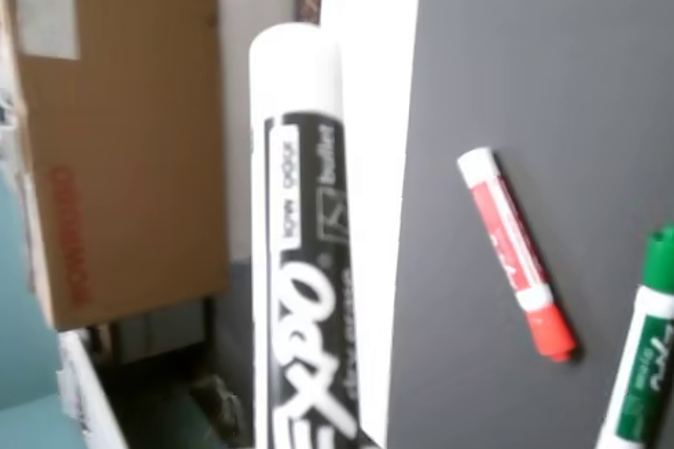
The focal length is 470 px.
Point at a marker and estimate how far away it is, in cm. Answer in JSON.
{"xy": [555, 342], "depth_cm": 24.5}
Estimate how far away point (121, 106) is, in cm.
58.4
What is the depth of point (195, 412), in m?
3.05
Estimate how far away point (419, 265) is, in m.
0.36
